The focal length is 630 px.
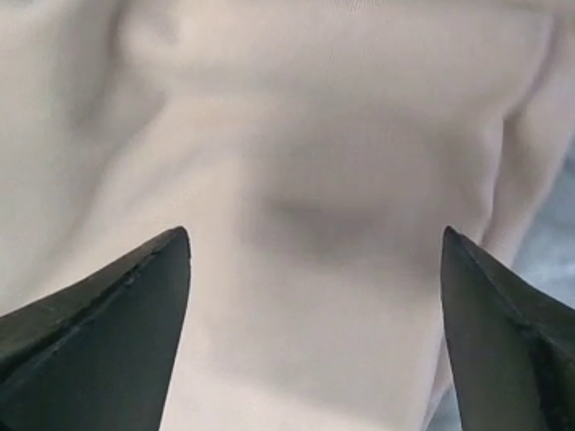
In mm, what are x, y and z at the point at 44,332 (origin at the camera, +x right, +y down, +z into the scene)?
(-33, 16, 89)

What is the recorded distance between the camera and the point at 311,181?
181 mm

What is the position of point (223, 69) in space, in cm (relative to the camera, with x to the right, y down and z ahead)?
(-1.7, -4.0, 17.1)

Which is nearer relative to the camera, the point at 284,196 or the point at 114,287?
the point at 114,287

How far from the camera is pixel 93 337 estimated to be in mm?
95

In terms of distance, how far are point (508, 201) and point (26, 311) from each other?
13.3 centimetres

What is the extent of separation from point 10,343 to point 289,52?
0.11 m

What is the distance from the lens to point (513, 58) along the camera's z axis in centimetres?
15.9

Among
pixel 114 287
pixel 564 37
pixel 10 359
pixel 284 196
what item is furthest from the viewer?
pixel 284 196

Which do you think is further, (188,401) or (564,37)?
(188,401)

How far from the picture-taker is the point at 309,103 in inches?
6.79

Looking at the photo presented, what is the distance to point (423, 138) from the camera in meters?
0.17

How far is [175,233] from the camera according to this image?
0.14 metres

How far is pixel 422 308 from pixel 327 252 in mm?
33

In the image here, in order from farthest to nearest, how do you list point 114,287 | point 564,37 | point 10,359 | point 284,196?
point 284,196 > point 564,37 > point 114,287 > point 10,359

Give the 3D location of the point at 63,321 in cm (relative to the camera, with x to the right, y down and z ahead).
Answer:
(-3.2, 1.5, 9.3)

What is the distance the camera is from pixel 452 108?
0.17m

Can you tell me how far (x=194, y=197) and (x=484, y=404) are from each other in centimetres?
10.7

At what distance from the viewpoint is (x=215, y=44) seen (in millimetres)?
167

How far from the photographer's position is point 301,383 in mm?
197

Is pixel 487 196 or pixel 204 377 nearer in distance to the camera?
pixel 487 196

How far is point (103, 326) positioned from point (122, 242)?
9.6 cm

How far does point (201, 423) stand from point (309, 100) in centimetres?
10.5
